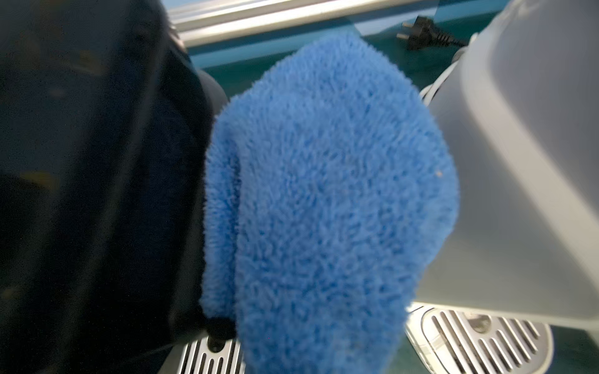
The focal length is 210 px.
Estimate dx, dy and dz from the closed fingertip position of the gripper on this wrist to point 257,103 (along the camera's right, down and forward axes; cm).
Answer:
(-1.2, -7.5, -3.1)

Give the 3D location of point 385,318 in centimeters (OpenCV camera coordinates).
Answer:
(2.3, 3.1, 5.4)

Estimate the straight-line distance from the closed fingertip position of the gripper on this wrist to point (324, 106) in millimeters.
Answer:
81

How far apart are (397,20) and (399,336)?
38.1 cm

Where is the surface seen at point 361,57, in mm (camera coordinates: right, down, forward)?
(20, -38, 64)

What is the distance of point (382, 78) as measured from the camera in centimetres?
6.2

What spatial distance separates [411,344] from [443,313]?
14.8 centimetres

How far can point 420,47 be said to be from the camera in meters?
0.28

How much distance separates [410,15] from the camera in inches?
11.65

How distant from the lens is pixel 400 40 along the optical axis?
29.7 centimetres

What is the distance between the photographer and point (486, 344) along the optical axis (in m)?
0.18

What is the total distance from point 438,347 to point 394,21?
1.236 ft

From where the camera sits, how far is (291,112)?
0.06 m

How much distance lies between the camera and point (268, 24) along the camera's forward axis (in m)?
0.27

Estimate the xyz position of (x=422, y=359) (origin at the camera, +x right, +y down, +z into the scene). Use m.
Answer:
(0.042, 0.053, 0.070)

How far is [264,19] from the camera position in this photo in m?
0.27

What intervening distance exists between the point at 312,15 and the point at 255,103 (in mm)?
278

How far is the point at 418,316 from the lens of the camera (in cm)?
19.0

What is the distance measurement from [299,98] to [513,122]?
0.215ft

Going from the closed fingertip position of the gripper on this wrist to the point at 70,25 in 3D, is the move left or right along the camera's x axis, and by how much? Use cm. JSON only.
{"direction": "left", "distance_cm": 5.5}

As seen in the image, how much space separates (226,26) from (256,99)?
285 millimetres
